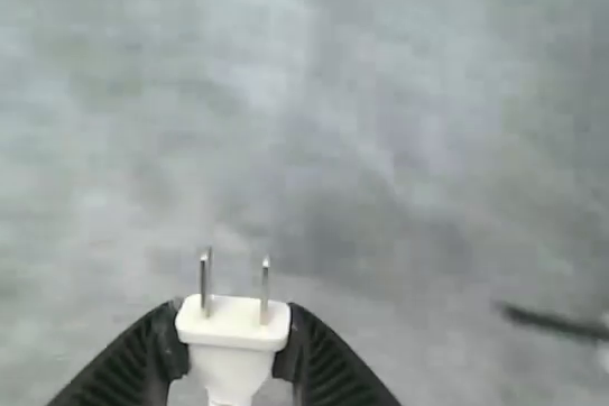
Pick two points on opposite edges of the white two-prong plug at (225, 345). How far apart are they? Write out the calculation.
Actual size ≈ 2.4 cm
Edges: (176, 325), (272, 364)
Size in pixels = √((272 - 176)² + (364 - 325)²) = 104 px
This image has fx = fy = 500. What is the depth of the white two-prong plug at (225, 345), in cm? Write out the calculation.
Depth = focal length × actual size / size in pixels = 500 × 2.4 / 104 = 11.5 cm
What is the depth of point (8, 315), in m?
0.164
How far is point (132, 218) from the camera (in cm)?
15.3
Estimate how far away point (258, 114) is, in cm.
14.3
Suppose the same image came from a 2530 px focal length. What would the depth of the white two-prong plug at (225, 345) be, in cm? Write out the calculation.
Depth = focal length × actual size / size in pixels = 2530 × 2.4 / 104 = 58.4 cm
